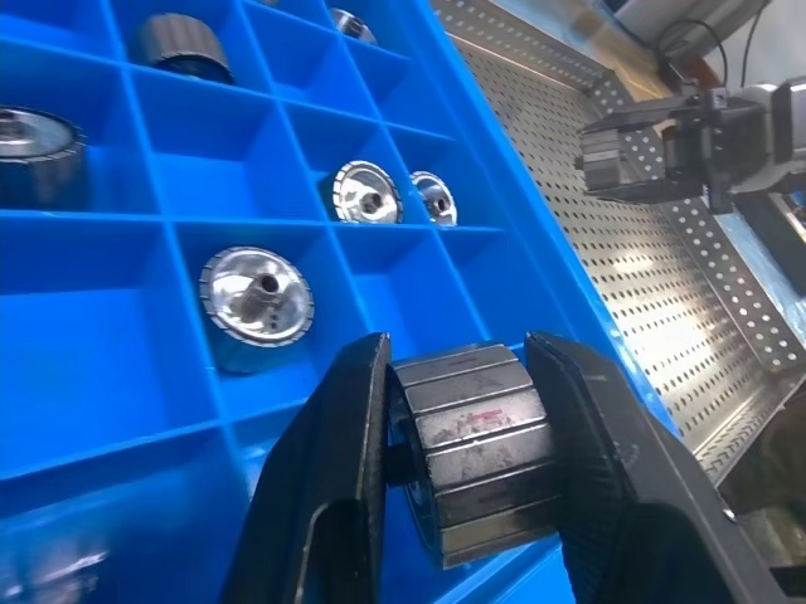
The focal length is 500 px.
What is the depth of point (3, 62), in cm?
13.0
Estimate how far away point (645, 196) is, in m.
0.338
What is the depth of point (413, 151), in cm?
23.8
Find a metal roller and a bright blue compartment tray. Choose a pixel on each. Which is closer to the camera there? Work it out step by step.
Metal roller: at (256, 296), depth ~ 14.3 cm
Bright blue compartment tray: at (135, 447), depth ~ 10.5 cm
Comparison: 10.5 < 14.3
Closer: bright blue compartment tray
